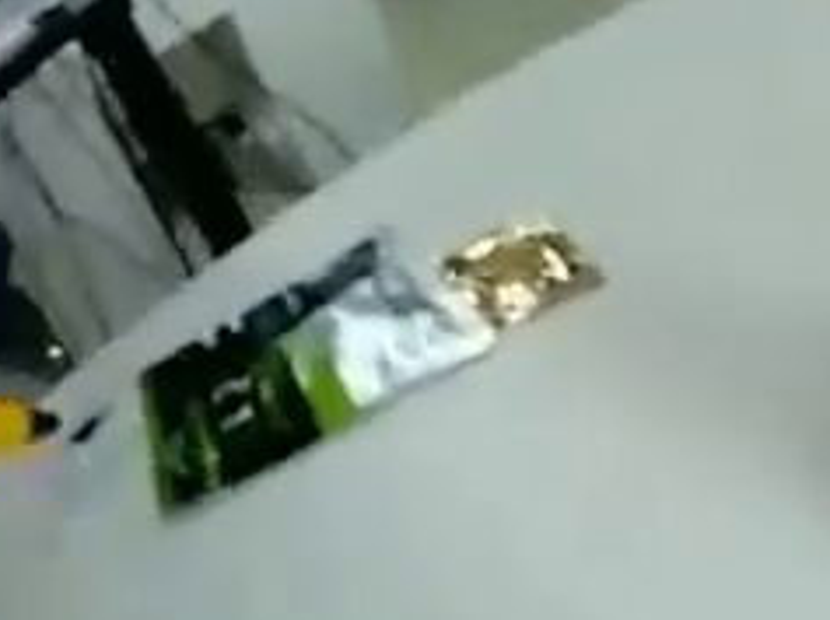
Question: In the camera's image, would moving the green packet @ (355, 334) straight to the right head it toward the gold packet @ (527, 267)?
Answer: yes

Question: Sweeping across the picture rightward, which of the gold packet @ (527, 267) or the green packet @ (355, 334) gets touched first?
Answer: the green packet

